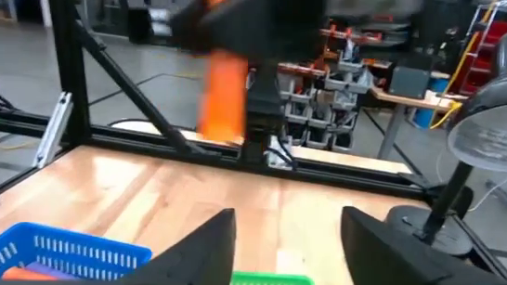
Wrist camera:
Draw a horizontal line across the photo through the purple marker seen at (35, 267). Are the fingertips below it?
No.

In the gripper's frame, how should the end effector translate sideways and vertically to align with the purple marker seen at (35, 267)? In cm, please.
Shift 25.2 cm left and 16.0 cm down.

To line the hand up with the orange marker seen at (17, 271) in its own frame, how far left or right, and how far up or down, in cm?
Shift 26.0 cm left and 15.3 cm down.

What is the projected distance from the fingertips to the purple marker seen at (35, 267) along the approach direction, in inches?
About 6.7 in along the axis.

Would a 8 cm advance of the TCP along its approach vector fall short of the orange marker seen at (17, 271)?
Yes.

